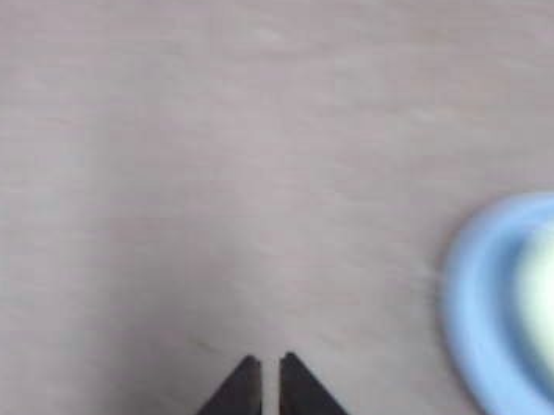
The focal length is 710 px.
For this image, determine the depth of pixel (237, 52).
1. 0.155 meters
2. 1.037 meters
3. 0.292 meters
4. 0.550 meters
4
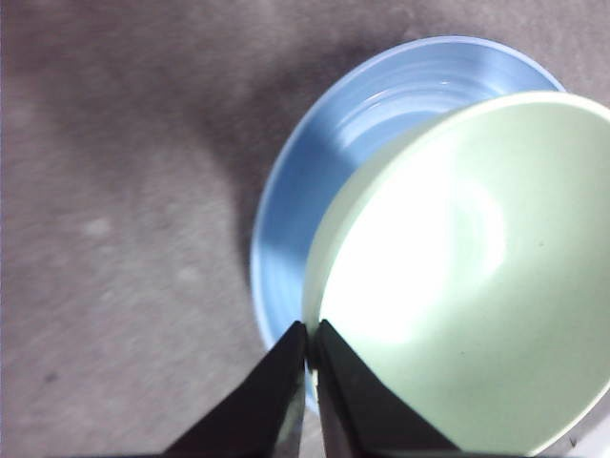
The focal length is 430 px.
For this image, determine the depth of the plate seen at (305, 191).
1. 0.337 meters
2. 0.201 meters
2
